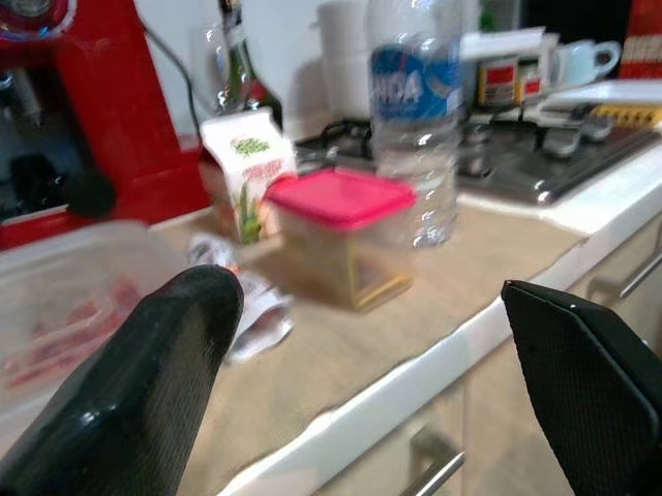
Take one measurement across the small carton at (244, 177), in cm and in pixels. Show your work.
True size ≈ 8.7 cm
Edge pixels: (204, 187), (295, 166)
Size in pixels = sqrt((295 - 204)^2 + (187 - 166)^2) = 93 px
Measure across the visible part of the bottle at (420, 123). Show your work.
True size ≈ 5.9 cm
Edge pixels: (371, 123), (456, 123)
Size in pixels = 456 - 371 = 85 px
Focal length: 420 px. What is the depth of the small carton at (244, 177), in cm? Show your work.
Distance from the camera = focal length * true size / size in pixels = 420 * 8.7 / 93 = 39.3 cm
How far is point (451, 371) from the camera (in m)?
0.264
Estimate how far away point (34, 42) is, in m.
0.381
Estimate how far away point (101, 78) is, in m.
0.419
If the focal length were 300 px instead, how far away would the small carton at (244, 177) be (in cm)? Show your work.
Distance from the camera = focal length * true size / size in pixels = 300 * 8.7 / 93 = 28.1 cm
